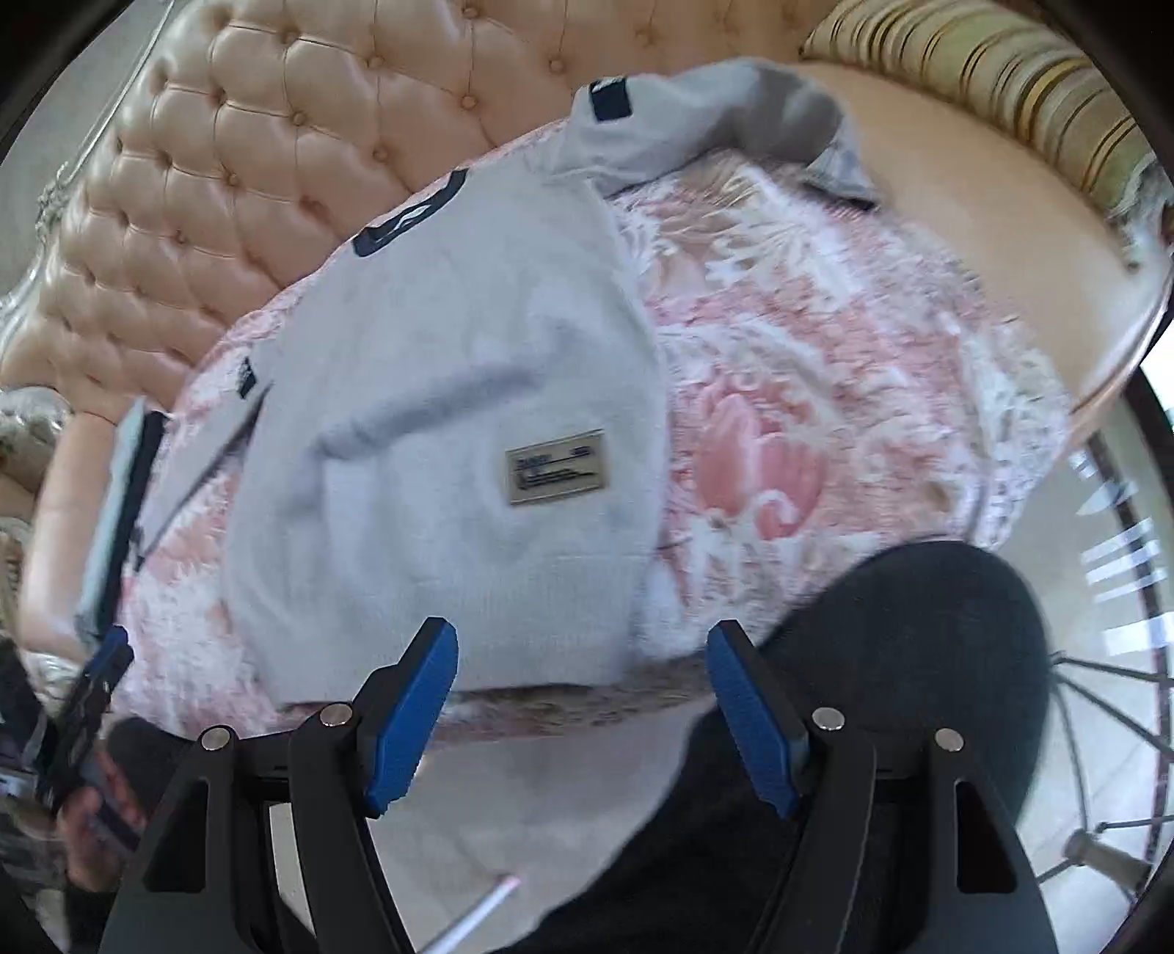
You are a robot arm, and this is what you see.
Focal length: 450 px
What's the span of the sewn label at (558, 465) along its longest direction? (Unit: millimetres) around 43 millimetres
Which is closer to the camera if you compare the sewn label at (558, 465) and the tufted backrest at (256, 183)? the sewn label
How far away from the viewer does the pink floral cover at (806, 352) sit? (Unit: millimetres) around 178 millimetres
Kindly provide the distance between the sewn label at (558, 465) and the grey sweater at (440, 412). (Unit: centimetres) around 7 centimetres
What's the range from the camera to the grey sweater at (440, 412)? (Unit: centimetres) around 21 centimetres
